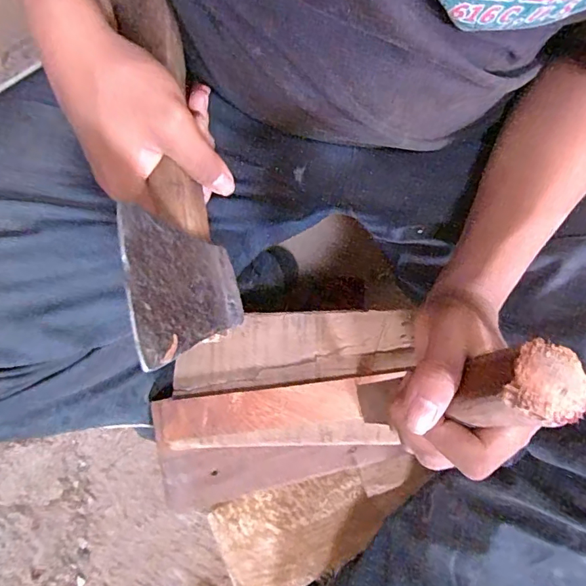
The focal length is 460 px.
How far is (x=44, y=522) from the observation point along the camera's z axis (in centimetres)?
64.1

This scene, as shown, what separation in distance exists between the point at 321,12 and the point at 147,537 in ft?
2.11

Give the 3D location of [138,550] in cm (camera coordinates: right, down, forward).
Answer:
(-19.7, 33.0, 62.8)

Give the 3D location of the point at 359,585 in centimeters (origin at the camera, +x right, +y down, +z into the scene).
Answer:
(6.9, 29.6, 48.5)

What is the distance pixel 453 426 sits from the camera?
225mm

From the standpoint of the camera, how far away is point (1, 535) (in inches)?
25.10

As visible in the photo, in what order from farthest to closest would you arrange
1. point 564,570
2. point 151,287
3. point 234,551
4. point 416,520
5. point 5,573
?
point 5,573 > point 234,551 > point 416,520 > point 564,570 > point 151,287

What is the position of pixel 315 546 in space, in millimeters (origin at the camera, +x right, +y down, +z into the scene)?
(28, 297, 562)

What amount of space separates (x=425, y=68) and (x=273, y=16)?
93mm

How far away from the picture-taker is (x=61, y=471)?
651mm

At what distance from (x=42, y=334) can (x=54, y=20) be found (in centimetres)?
17.4

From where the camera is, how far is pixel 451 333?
8.87 inches

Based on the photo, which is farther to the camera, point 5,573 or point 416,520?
point 5,573

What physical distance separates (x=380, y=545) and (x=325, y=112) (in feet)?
1.40

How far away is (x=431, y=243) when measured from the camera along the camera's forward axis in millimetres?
386

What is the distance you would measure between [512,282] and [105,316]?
0.862ft

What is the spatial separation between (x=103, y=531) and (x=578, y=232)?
25.74 inches

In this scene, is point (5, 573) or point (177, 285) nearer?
point (177, 285)

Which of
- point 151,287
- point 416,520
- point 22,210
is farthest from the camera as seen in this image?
point 416,520

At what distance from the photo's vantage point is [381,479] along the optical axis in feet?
1.68

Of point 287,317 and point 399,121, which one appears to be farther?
point 287,317

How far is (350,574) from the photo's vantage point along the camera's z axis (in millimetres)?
508

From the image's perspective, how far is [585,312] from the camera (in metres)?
0.31
